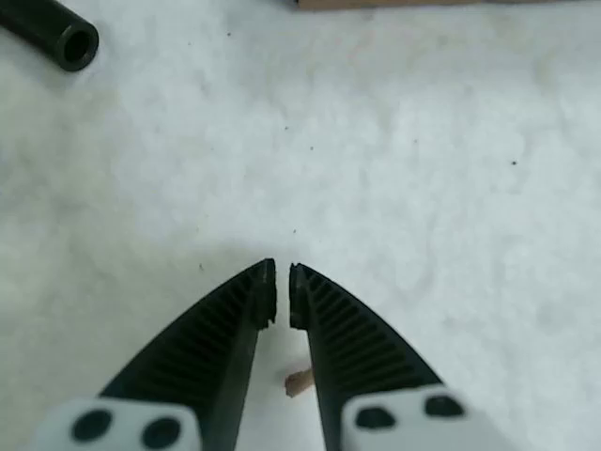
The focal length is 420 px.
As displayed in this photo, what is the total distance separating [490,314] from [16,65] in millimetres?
175

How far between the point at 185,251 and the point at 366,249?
57 mm

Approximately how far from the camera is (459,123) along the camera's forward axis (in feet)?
0.44

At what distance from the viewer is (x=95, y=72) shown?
0.460 feet

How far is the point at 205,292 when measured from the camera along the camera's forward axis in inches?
5.22

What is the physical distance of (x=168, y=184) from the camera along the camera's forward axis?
0.14 m

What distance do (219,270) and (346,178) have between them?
0.05 meters

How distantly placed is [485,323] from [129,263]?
11.2cm

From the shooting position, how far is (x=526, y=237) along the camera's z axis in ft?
0.43

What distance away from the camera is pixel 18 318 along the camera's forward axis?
13.3 centimetres

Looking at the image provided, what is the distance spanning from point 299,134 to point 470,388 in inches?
3.70

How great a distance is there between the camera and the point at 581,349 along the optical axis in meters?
0.13

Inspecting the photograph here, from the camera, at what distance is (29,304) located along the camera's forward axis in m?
0.13

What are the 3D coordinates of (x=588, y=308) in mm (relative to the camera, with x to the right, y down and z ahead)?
(85, 25, 130)

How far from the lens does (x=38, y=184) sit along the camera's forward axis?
138 millimetres

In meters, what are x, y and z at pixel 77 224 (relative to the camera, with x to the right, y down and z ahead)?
(-0.074, -0.001, 0.137)

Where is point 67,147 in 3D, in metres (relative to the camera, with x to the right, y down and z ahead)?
(-0.079, -0.026, 0.139)

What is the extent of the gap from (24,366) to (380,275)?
114 mm
